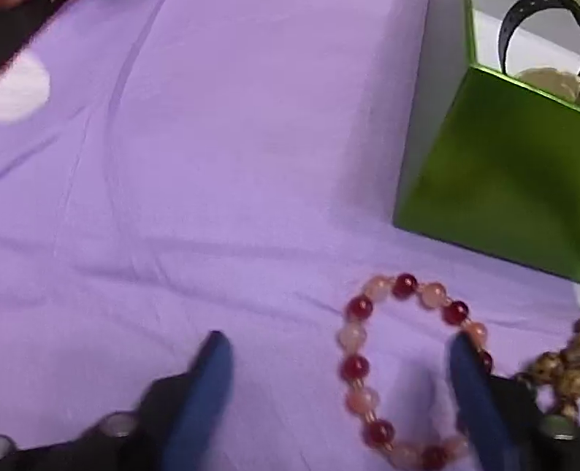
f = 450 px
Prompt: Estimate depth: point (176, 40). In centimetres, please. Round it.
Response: 21 centimetres.

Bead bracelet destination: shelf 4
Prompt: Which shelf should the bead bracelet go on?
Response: Shelf 4

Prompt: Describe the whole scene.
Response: A loop of red and peach beads lies on a wrinkled purple cloth, near an open green box with a dark band visible inside. Some brown beads are partly in view at the right edge. Dark, blurry gripper fingers reach in from the bottom.

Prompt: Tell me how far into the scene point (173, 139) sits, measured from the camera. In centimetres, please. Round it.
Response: 17 centimetres.

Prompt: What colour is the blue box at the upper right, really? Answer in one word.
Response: Green

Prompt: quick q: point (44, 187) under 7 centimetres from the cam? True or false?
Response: False.

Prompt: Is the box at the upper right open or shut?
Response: The box is open at the top.

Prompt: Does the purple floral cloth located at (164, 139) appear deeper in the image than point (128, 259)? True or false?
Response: True.

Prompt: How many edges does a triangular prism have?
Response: Nine edges

